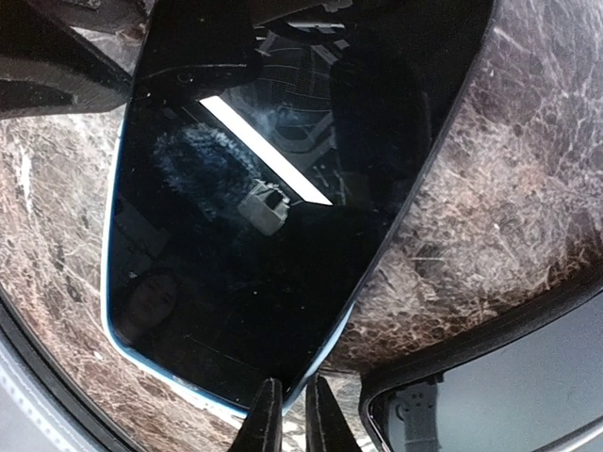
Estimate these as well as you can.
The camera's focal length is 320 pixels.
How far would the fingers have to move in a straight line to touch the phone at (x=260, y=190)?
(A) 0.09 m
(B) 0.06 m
(B)
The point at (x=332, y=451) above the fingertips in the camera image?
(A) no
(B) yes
(A)
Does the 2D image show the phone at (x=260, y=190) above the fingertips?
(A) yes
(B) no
(A)
